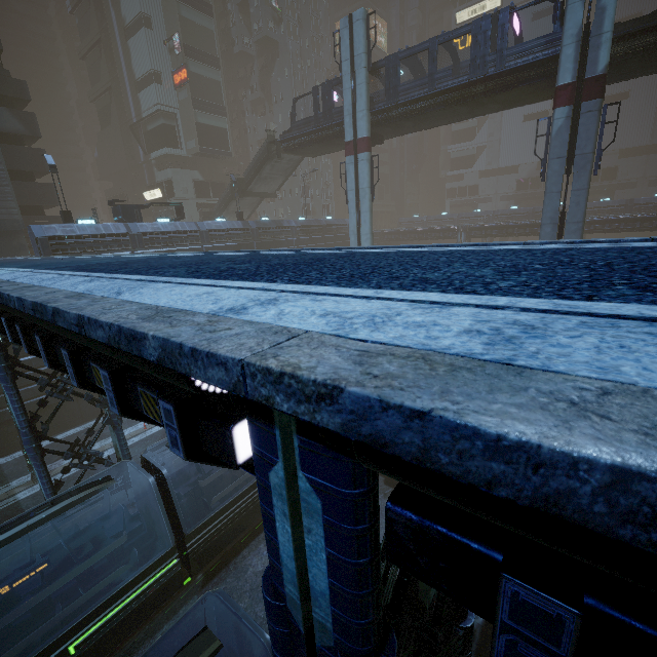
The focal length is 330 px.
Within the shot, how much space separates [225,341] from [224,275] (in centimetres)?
218

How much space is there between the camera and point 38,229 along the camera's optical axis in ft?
70.7

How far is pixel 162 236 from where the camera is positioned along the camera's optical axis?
89.8 feet

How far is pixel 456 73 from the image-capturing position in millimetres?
25797

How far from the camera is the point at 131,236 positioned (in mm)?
25516

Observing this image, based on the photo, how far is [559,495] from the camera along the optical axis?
1.55 feet

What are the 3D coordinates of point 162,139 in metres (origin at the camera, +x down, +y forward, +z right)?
(-26.36, 45.72, -23.07)

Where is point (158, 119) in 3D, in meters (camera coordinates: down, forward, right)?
(-28.68, 45.09, -23.32)

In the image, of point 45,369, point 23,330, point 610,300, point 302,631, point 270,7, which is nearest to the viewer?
point 610,300

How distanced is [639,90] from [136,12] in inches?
3287

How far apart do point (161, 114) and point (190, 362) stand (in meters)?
56.8

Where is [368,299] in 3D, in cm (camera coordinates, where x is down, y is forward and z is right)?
(-14, 160, 19)

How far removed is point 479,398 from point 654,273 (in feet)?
6.29

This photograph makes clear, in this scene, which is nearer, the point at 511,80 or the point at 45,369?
the point at 511,80

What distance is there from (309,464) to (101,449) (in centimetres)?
2506

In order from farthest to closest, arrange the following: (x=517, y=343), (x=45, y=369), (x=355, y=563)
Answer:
(x=45, y=369)
(x=355, y=563)
(x=517, y=343)

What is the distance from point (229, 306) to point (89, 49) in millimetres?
74093

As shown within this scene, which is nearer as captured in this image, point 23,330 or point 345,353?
point 345,353

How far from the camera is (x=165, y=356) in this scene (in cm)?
115

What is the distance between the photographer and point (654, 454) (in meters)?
0.43

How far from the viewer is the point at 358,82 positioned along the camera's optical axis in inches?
963

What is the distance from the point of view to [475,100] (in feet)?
71.9

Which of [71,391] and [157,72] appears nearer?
[71,391]
